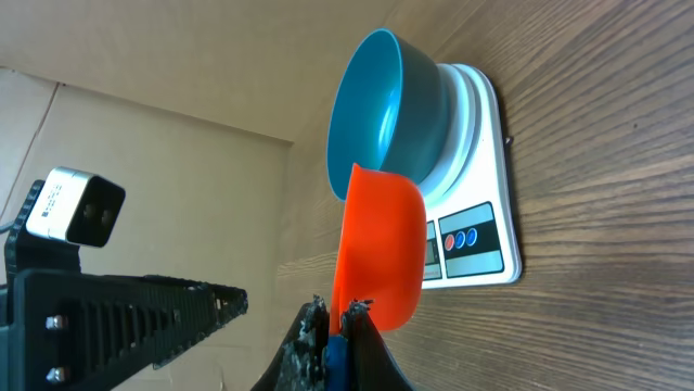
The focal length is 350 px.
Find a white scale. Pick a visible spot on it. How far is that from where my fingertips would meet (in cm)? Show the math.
Where the fingertips would meet: at (343, 323), depth ≈ 9.5 cm
White scale: at (473, 255), depth ≈ 29.1 cm
Ahead = object depth − fingertip depth = 29.1 − 9.5 = 19.6 cm
Right of the fingertips ≈ 10.7 cm
Down from the fingertips ≈ 1.6 cm
Total distance = √(ahead² + right² + down²) = √(19.6² + 10.7² + 1.6²) = 22.4 cm
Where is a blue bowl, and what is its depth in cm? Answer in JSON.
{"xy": [408, 112], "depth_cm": 27.1}
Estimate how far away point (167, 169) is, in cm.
95.7
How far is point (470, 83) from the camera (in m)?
0.308
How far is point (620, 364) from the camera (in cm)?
19.7
